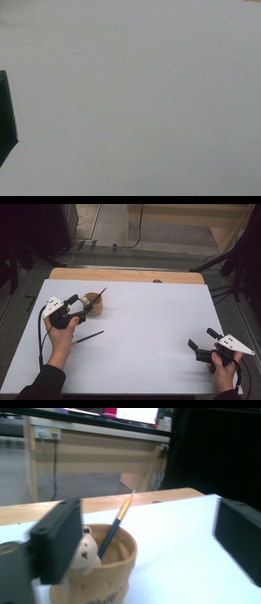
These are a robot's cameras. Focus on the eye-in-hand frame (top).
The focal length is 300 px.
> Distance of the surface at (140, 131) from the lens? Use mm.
215 mm
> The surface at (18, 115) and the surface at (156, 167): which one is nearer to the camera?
the surface at (156, 167)
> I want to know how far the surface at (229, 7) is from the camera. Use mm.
363 mm
